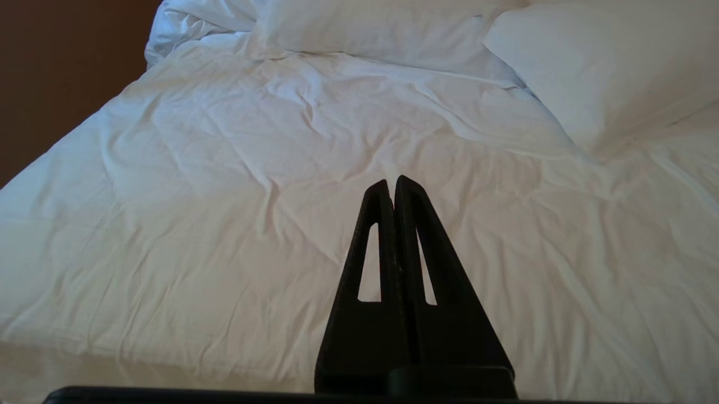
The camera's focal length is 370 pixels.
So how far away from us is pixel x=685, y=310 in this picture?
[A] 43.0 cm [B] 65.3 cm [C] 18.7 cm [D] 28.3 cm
[A]

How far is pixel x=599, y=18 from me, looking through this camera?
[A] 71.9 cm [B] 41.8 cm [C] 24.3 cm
[A]

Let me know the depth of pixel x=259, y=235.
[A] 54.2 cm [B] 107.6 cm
[A]

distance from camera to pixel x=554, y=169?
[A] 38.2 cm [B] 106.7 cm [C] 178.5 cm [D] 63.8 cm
[D]

